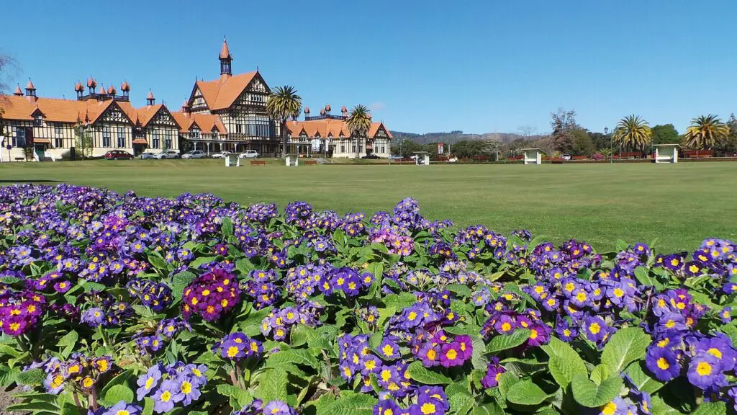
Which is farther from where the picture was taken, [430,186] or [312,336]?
[430,186]

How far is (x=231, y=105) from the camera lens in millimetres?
70875

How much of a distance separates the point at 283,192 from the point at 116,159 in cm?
4463

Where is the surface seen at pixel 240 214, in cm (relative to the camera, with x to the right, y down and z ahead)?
(-148, 8, 557)

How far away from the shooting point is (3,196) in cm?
793

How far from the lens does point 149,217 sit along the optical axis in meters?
5.50

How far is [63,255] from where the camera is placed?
362cm

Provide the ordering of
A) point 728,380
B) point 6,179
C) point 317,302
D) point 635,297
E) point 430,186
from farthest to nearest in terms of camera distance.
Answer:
point 6,179, point 430,186, point 317,302, point 635,297, point 728,380

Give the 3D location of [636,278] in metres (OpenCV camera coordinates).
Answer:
(1.52, 0.40, 2.74)

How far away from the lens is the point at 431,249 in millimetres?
3957

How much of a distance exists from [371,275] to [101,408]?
1.45m

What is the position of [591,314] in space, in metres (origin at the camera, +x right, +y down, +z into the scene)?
(1.02, 0.49, 2.20)

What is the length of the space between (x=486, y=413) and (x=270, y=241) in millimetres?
2867

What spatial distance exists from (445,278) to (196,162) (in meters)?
50.4

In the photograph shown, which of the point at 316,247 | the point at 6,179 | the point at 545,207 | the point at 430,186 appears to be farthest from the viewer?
the point at 6,179

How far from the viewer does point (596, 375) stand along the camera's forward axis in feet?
5.56

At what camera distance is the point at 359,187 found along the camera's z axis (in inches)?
615

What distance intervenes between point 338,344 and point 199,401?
69 centimetres

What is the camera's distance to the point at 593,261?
3512 mm

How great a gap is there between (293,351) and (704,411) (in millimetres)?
1549

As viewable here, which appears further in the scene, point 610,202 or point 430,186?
point 430,186

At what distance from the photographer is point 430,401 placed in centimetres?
164

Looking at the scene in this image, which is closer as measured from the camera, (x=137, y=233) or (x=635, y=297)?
(x=635, y=297)
